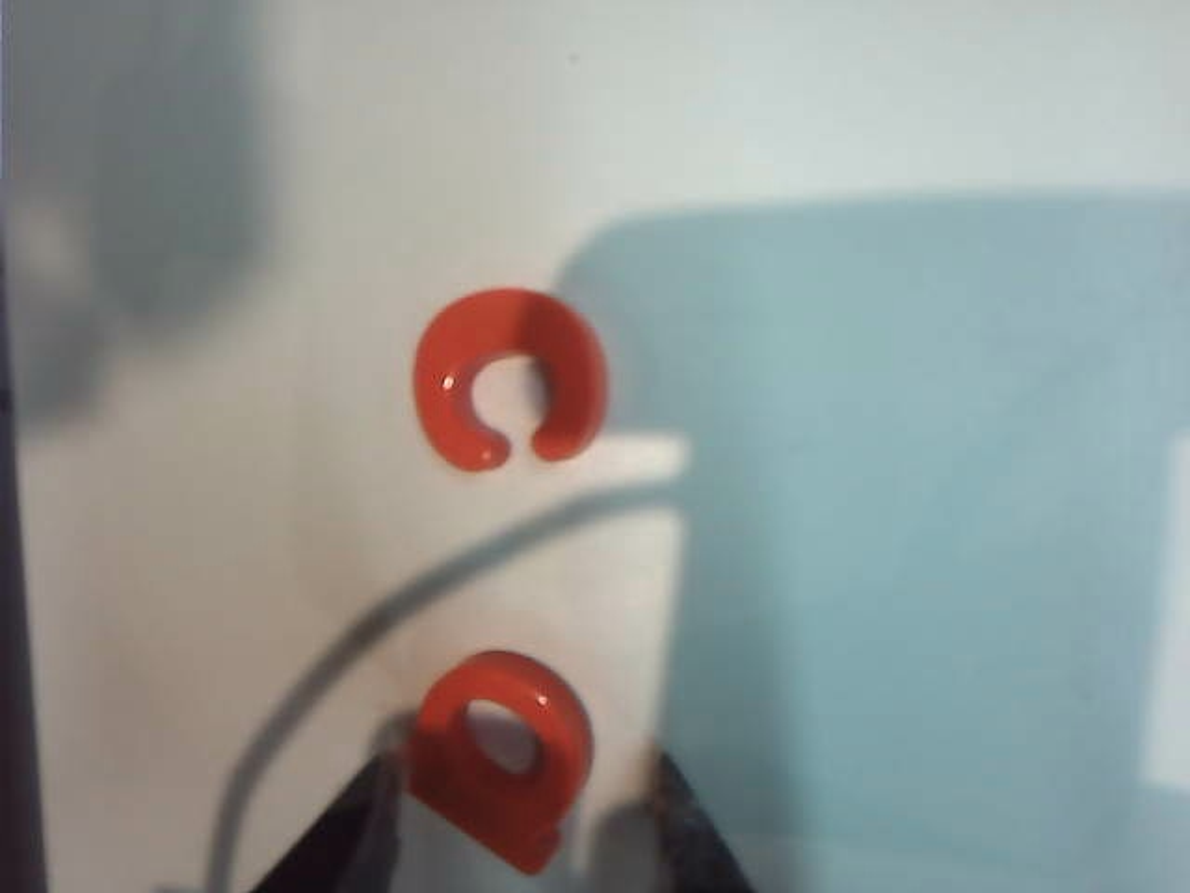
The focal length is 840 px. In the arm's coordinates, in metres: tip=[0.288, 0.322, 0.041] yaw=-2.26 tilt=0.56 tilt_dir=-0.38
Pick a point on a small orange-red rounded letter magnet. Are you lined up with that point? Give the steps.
Small orange-red rounded letter magnet: pixel (514, 810)
Spot straight below the gripper: (540, 754)
Error right in the image ≈ -0.003 m
Error up in the image ≈ -0.008 m
Image right, in the arm's axes = (cos(yaw), sin(yaw)) = (cos(-2.26), sin(-2.26)) = (-0.636, -0.772)
Image up, in the arm's axes = (-sin(yaw), cos(yaw)) = (0.772, -0.636)
Move = error right * image right + error up * image up = -0.003 * (-0.636, -0.772) + (-0.008) * (0.772, -0.636) = (-0.004, 0.007) m
New position = tip + move = (0.288, 0.322) + (-0.004, 0.007) = (0.284, 0.329) m
Distance to move = sqrt((-0.004)^2 + 0.007^2) = 0.008 m
Lined up (within 0.02 m)? 0.008 < 0.02, so yes
